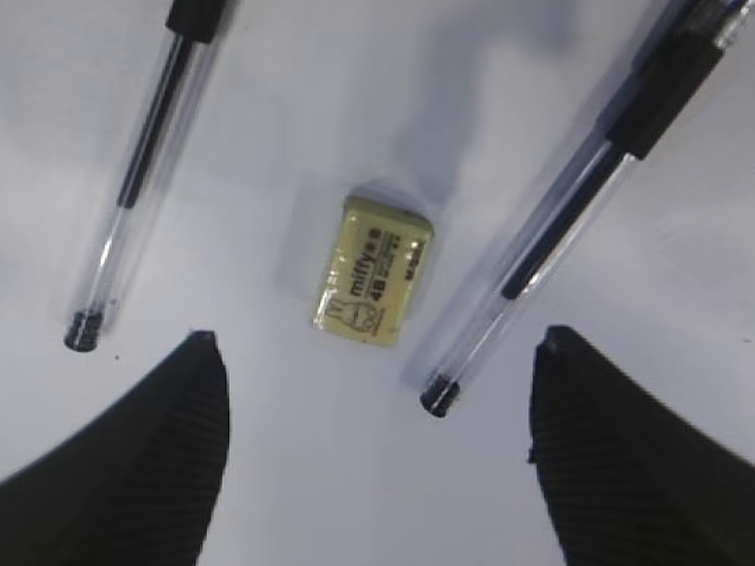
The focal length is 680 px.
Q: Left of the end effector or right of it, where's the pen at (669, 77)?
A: right
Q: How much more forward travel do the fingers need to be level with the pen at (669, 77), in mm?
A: 51 millimetres
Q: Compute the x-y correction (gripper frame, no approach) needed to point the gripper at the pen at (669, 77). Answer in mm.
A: 66 millimetres to the right and 35 millimetres up
